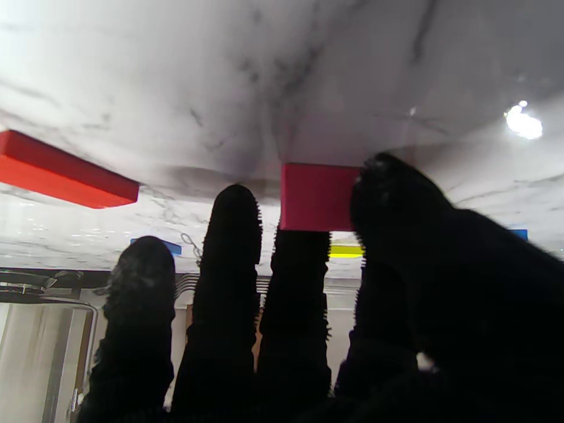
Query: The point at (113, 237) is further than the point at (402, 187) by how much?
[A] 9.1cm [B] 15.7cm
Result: B
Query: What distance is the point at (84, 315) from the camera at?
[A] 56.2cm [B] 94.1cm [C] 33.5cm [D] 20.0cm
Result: A
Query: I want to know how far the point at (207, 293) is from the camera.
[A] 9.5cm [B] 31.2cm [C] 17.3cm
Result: A
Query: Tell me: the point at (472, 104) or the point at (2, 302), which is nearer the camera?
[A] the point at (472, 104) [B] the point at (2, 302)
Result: A
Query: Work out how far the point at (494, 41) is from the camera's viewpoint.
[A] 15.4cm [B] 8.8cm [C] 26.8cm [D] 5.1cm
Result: D
